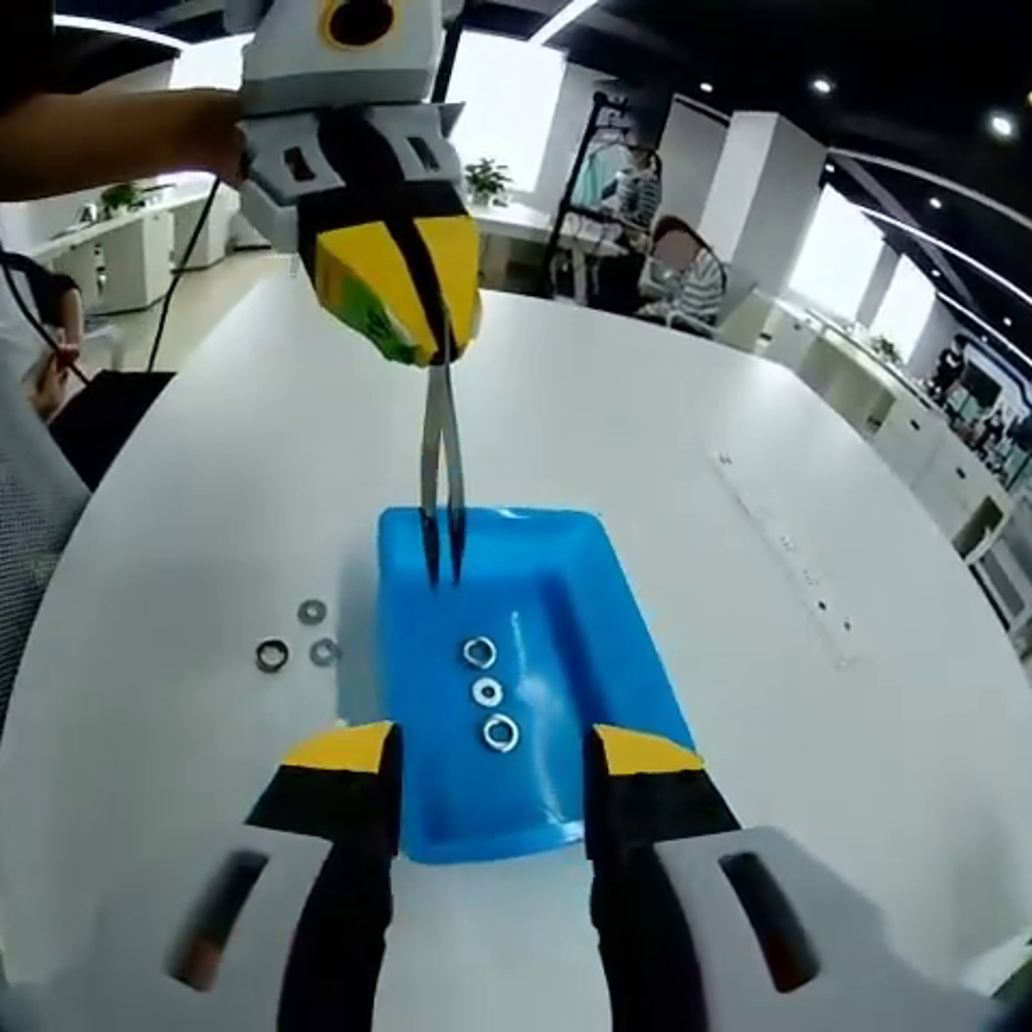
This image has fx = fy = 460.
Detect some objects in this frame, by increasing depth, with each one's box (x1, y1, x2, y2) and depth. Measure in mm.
1. metal ring: [256, 639, 290, 673]; 209 mm
2. metal ring: [310, 639, 340, 666]; 218 mm
3. metal ring: [471, 677, 503, 710]; 220 mm
4. metal ring: [462, 636, 497, 671]; 236 mm
5. blue plastic tray: [378, 510, 692, 864]; 246 mm
6. white power strip: [714, 452, 860, 669]; 331 mm
7. green potted plant: [464, 157, 512, 206]; 2406 mm

